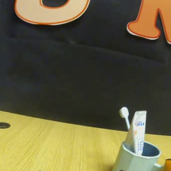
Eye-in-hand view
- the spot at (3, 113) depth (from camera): 538 mm
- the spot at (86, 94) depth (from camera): 547 mm
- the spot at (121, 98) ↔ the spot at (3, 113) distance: 454 mm
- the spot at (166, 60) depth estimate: 505 mm
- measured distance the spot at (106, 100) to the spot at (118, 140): 164 mm
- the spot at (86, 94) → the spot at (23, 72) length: 246 mm
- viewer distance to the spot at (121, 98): 544 mm
